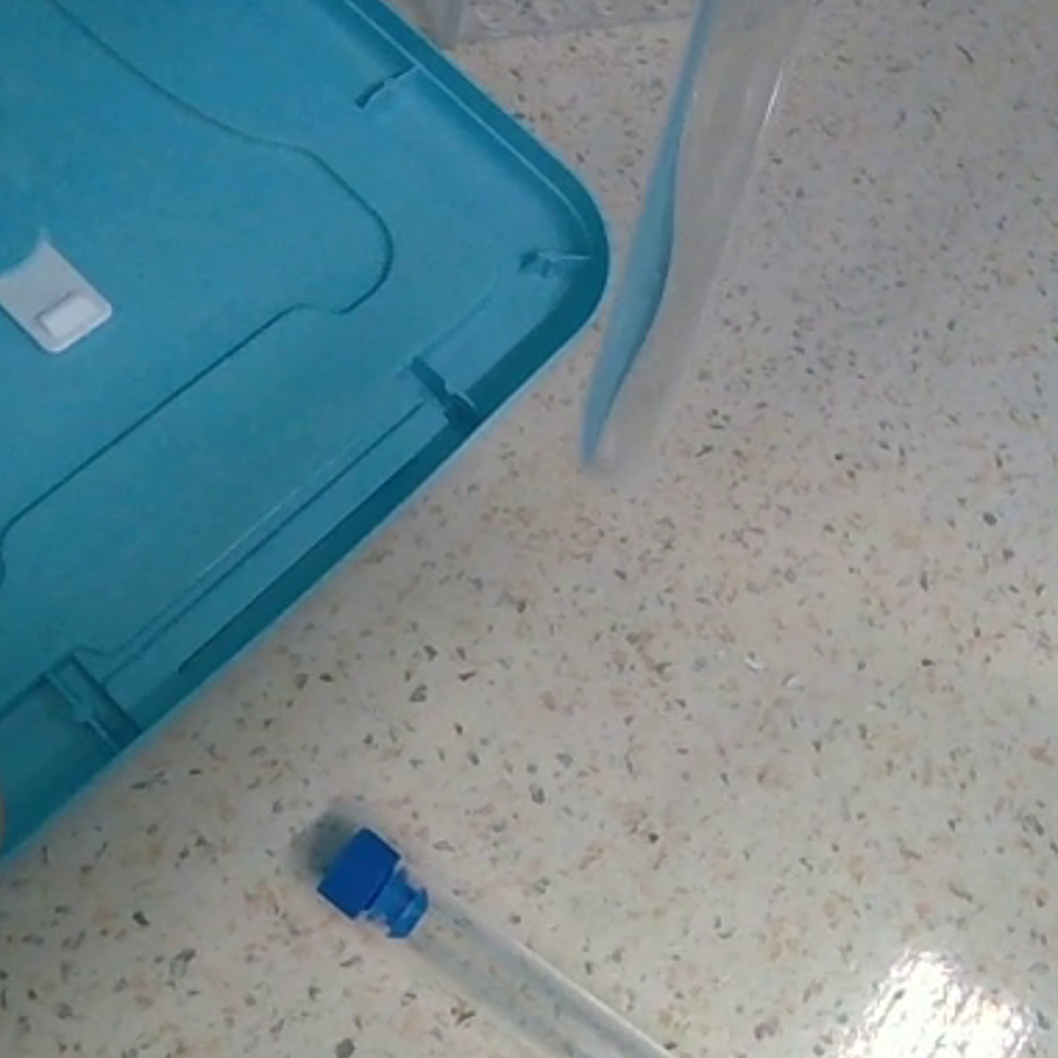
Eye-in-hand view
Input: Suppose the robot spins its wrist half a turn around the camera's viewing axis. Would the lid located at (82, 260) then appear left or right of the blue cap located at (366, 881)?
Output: right
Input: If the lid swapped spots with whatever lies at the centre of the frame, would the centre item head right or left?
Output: left
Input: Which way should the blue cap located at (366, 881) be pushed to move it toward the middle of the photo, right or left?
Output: right
